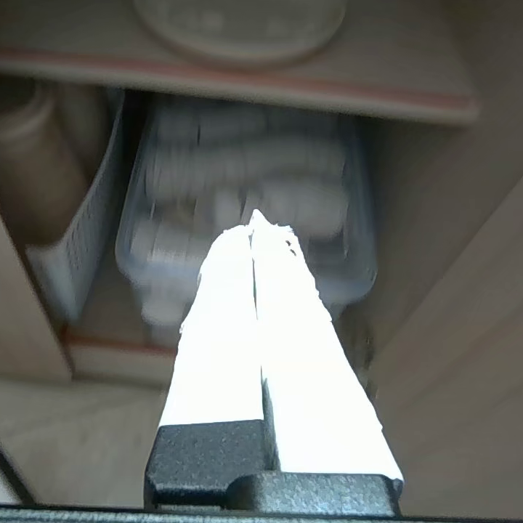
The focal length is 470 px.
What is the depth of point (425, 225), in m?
0.48
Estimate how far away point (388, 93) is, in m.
0.41
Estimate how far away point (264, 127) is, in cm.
69.1
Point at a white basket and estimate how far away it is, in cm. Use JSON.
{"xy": [73, 240], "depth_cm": 59.4}
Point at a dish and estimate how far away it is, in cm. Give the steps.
Pixel: (240, 25)
Edge pixels: (152, 34), (335, 34)
Apparent size = 335 − 152 = 183 px
Real size ≈ 16.7 cm
Distance from the camera = focal length × real size / apparent size = 470 × 16.7 / 183 = 42.9 cm
